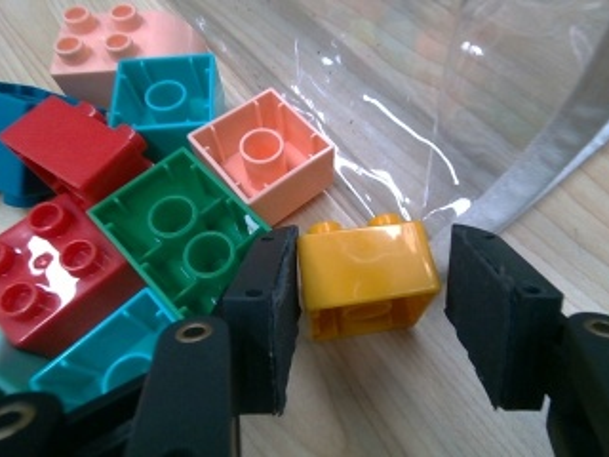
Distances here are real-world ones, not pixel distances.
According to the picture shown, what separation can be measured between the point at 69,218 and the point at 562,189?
0.158 meters

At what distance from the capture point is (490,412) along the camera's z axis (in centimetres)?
10.9

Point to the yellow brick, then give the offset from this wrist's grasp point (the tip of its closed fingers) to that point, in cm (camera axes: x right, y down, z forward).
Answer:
(370, 277), offset (-0.5, 0.1, -2.7)

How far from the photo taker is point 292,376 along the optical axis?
116 mm

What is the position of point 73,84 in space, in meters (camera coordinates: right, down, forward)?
(-0.080, -0.050, 0.150)

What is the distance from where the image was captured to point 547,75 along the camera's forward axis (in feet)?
0.543

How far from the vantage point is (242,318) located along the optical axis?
2.70 inches

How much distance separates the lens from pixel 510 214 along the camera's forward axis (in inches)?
4.36

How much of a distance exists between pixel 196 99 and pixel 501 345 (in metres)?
0.119

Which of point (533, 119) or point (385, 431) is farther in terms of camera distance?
point (533, 119)

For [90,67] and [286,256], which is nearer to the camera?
[286,256]

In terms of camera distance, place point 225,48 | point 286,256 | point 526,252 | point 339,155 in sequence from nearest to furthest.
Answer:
point 286,256 → point 526,252 → point 339,155 → point 225,48

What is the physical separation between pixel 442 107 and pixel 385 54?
0.036m

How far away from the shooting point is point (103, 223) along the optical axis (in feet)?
0.373

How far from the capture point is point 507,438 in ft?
0.347

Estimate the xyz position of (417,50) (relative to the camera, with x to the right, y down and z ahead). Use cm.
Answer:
(4.9, -7.7, 17.4)

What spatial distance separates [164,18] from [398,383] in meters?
0.154

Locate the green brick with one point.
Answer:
(177, 229)

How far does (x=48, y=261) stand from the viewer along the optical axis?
0.115m
